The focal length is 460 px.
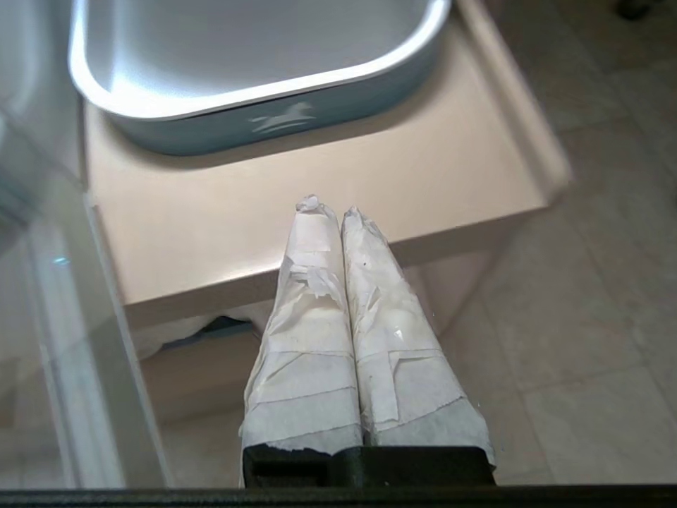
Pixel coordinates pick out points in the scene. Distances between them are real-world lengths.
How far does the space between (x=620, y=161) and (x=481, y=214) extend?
4.231 feet

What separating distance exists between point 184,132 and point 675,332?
4.406 ft

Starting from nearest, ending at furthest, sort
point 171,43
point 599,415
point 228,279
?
point 228,279, point 171,43, point 599,415

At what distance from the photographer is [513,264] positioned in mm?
1312

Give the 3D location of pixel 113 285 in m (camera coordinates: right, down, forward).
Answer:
(-0.188, 0.026, 0.368)

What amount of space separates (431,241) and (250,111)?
191 mm

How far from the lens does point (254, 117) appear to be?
39.9cm

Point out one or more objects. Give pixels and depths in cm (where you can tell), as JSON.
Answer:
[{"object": "grey-blue tray", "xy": [270, 120], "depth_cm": 40.6}, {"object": "door", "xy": [58, 297]}]

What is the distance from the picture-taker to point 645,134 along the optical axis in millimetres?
1460

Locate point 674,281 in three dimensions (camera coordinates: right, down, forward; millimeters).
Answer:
(894, 75, 1298)

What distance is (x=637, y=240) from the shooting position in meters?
1.34

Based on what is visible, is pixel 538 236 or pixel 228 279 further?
pixel 538 236

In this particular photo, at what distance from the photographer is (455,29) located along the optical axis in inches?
18.10

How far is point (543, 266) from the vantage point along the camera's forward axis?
1319 millimetres

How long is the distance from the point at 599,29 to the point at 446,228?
5.326ft

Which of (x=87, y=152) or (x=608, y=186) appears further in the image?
(x=608, y=186)

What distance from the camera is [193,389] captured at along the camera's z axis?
0.83 m

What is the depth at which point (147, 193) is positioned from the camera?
409 mm
